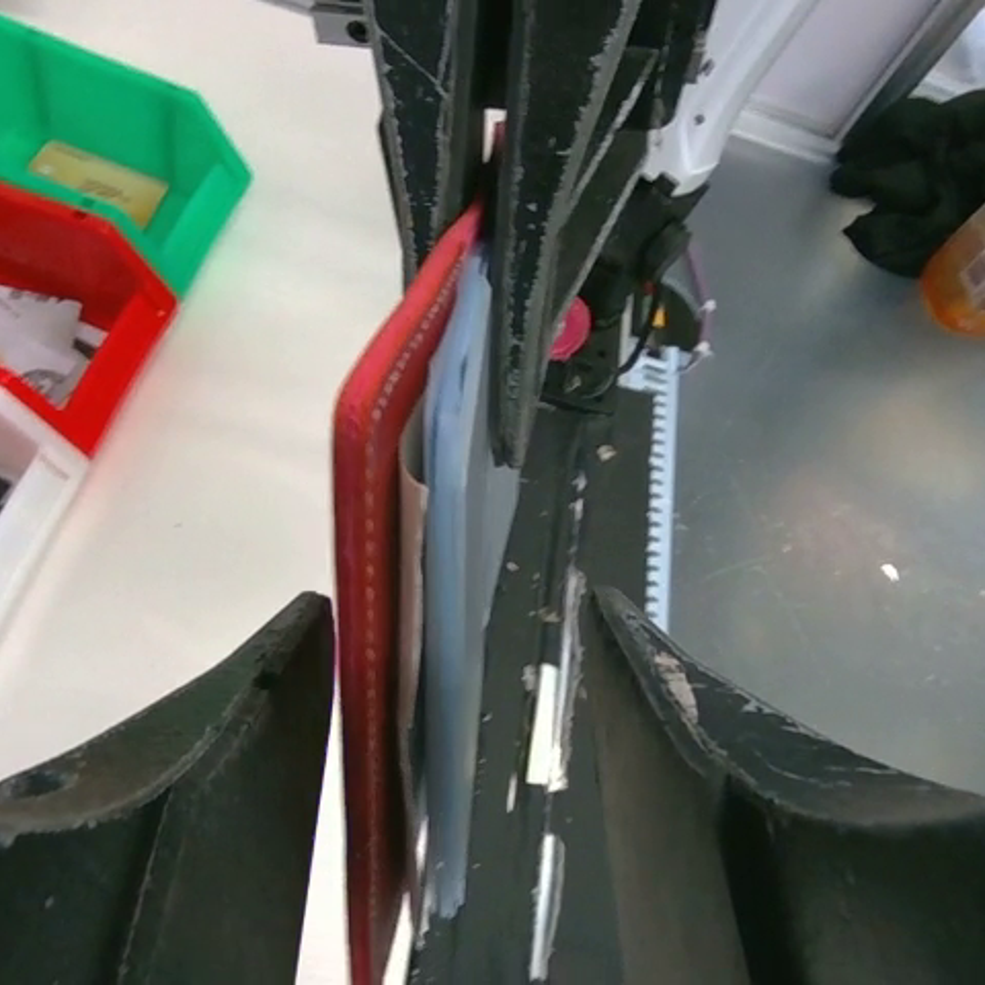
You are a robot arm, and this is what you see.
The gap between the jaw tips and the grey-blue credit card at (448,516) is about thirty-seven millimetres.
